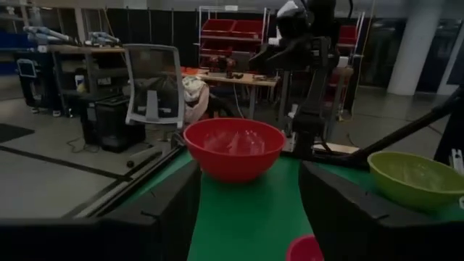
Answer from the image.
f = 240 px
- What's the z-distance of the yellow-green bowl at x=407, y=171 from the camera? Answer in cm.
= 60
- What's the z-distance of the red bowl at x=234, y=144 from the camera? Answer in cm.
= 68
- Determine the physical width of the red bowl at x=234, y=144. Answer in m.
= 0.21
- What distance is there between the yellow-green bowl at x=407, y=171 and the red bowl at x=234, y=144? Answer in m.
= 0.46
